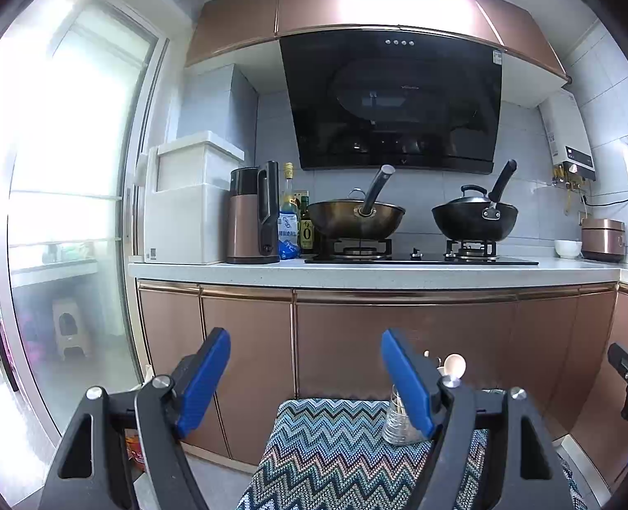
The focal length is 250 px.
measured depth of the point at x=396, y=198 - 1.063 m.
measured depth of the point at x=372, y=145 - 0.973 m.
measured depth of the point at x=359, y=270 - 0.537 m.
